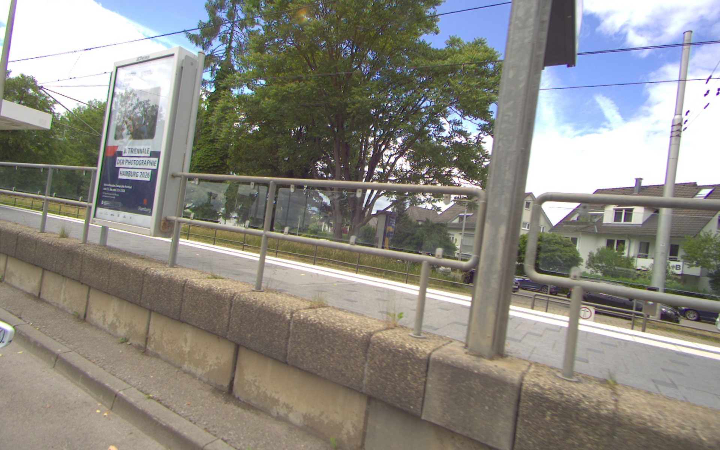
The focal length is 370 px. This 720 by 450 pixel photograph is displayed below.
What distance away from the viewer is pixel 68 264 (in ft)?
13.6

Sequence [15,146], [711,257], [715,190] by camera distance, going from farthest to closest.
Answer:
[15,146] → [715,190] → [711,257]

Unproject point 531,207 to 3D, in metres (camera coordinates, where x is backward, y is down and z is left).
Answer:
(-2.04, -0.15, -0.94)

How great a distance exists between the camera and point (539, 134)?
2204 mm

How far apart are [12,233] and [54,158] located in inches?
2083

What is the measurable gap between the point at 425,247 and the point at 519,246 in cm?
1652

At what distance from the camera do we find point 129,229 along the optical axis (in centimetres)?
387

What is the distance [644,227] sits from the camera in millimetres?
33231

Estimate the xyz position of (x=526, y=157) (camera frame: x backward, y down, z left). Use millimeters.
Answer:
(-2063, -415, -921)

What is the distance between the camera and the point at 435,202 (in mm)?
16456

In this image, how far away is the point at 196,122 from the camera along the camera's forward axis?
378 centimetres

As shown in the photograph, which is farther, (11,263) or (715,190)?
(715,190)

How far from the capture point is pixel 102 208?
4.21 meters

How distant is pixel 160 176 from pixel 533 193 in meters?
3.34

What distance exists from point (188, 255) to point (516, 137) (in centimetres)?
447

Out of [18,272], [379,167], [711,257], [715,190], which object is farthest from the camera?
[715,190]

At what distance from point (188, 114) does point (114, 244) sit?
2.36 metres

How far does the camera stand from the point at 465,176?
65.5 feet

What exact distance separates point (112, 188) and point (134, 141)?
1.87 ft

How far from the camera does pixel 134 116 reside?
13.2 ft

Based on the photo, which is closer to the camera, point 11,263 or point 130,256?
point 130,256

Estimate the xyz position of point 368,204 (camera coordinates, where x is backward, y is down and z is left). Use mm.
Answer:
(-23209, -1874, -409)

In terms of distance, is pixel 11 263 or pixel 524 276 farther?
pixel 11 263
